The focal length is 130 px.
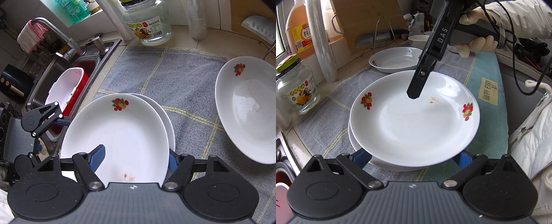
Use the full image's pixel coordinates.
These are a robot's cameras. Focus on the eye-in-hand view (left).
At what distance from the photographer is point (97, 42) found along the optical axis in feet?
1.155

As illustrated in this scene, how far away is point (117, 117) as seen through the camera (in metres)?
0.184

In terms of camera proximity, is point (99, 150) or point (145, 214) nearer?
point (145, 214)

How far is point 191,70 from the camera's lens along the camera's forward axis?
0.217 m

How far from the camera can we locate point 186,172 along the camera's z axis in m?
0.067

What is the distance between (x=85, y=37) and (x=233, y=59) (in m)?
0.642

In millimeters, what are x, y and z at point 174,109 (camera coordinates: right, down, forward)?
(66, -15, 203)

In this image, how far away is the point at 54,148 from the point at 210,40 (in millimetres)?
498

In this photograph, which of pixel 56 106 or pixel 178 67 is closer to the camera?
pixel 56 106

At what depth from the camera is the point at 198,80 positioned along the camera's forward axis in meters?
0.202

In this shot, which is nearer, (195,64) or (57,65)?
(195,64)

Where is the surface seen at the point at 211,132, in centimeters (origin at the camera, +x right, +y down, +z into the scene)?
(11.8, 2.1, 16.9)

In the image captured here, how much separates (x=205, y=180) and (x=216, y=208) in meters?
0.021

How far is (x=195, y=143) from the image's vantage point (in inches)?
6.84

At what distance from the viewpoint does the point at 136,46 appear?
1.039ft

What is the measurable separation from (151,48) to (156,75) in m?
0.101

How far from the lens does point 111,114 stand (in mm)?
186

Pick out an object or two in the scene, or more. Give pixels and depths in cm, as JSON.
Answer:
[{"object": "grey checked towel", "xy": [186, 82], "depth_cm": 21.3}, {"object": "steel sink", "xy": [44, 85], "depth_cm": 68.1}]
